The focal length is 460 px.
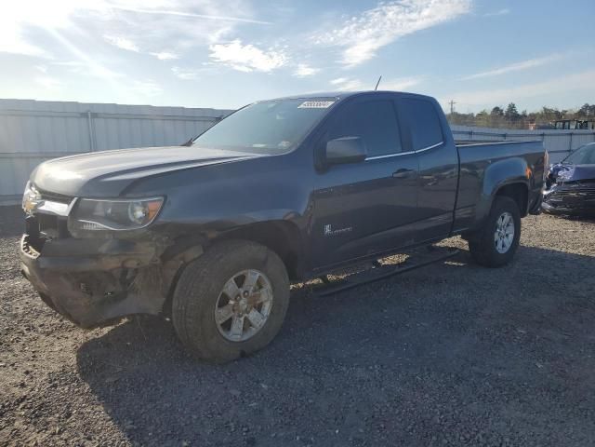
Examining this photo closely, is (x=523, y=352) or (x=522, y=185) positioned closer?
(x=523, y=352)

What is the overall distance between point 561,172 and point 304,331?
7692 millimetres

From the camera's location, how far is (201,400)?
2.84m

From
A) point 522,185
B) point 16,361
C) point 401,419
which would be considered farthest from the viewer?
point 522,185

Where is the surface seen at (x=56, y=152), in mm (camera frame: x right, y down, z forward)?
(-5413, -1596, 10391)

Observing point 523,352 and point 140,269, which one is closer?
point 140,269

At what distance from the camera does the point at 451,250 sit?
525cm

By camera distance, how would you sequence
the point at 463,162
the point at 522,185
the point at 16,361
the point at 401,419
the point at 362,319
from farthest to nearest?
the point at 522,185 > the point at 463,162 > the point at 362,319 > the point at 16,361 > the point at 401,419

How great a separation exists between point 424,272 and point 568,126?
3282 centimetres

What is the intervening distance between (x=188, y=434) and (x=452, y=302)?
9.81ft

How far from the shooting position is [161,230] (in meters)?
2.82

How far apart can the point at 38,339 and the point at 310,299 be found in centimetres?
239

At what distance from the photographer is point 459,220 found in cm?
510

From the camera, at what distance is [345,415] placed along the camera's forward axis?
2719mm

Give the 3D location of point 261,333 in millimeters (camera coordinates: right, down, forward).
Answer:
(-264, 811, 3410)

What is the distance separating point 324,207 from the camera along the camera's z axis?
3.62 m

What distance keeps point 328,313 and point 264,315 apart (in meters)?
1.04

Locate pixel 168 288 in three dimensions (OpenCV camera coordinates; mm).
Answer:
(-846, 425, 3043)

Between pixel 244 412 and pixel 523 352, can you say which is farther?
pixel 523 352

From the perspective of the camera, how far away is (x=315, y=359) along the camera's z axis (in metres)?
3.38

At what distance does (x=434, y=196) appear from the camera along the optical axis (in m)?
4.63

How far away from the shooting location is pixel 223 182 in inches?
122

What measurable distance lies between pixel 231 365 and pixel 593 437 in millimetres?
2219
